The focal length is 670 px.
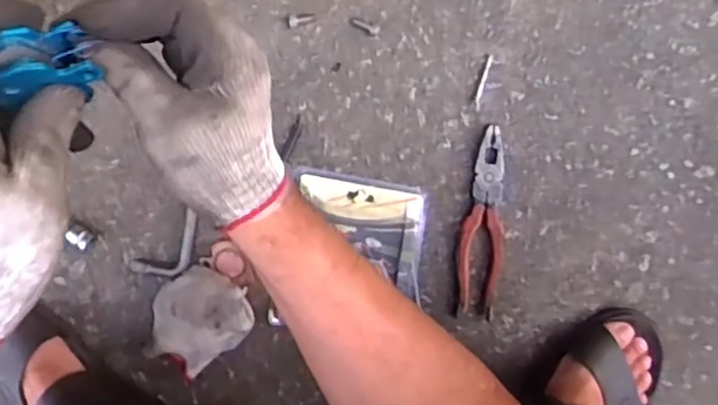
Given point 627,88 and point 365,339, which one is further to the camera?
point 627,88

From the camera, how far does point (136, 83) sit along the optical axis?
12.41 inches

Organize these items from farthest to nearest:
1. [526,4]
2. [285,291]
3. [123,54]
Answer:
[526,4] → [285,291] → [123,54]

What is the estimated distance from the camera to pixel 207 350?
2.300ft

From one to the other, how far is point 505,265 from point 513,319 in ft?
0.202

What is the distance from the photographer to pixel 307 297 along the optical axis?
38.3 centimetres

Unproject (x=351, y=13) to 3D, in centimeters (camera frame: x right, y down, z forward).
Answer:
(-0.8, -18.8, 67.1)

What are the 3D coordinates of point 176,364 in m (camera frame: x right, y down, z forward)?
(-0.195, 0.173, 0.719)

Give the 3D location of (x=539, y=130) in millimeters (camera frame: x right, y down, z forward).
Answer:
(185, -73, 694)

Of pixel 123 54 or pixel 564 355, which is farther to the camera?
pixel 564 355

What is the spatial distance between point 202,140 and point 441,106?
0.403 m

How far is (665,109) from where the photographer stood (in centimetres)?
69.7

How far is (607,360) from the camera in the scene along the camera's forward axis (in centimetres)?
68.9

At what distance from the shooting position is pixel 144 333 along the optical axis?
717 mm

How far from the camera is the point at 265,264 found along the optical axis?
1.228 feet

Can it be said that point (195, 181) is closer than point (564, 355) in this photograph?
Yes

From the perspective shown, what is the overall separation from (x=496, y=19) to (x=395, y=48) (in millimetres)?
106

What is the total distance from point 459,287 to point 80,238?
393 mm

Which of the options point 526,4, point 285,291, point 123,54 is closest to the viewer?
point 123,54

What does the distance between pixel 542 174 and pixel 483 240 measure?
0.299 ft

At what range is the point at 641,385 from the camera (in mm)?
702

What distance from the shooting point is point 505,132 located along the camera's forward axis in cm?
69.5

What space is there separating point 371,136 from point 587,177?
228 mm
